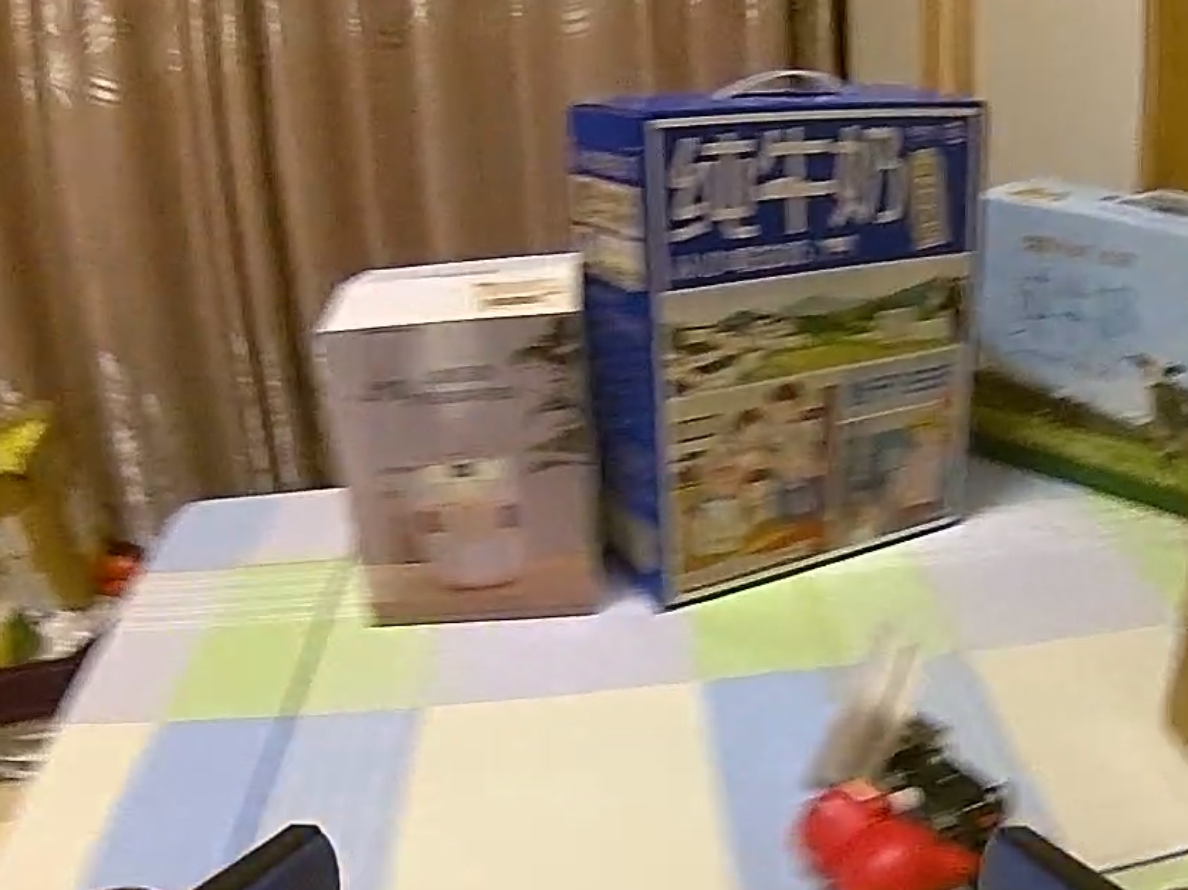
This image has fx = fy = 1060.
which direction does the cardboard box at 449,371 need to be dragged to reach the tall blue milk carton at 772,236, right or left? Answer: right
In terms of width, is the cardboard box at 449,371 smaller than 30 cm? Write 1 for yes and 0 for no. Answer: 1
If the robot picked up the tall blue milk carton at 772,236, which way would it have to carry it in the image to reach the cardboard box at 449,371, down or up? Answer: down
